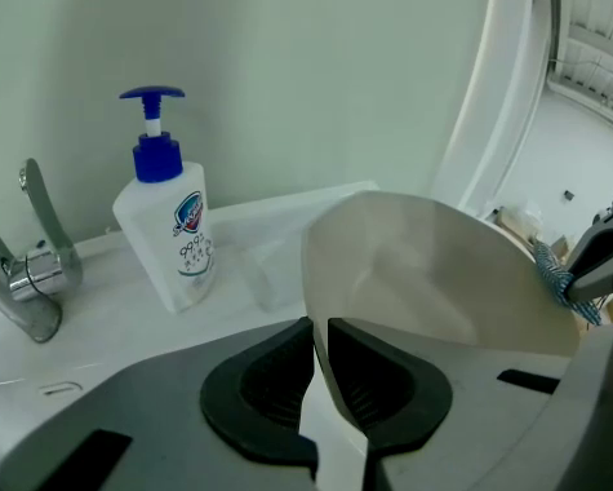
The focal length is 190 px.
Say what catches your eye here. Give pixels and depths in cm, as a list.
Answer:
- soap bottle (167, 217): 10.9 cm

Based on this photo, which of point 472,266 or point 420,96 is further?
point 420,96

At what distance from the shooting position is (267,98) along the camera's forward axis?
26.4 centimetres

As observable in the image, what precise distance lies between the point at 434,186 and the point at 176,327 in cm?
107.5

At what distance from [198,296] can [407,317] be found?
0.695 ft

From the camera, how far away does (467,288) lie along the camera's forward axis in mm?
215

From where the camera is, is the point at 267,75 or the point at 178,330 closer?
the point at 178,330

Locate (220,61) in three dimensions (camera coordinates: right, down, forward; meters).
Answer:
(-0.126, -0.255, 0.194)

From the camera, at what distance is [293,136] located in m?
0.33

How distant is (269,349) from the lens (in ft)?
0.25

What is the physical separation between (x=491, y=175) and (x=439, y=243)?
1759 mm

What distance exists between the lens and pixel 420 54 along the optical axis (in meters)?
0.32

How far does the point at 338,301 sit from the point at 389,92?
1.577 feet

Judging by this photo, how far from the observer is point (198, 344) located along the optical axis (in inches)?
6.11

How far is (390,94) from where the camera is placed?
36.8 cm

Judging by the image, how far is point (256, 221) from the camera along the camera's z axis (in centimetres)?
23.4

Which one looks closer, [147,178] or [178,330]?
[147,178]

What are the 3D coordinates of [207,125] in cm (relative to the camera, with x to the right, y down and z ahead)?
(-15.3, -17.7, 24.7)
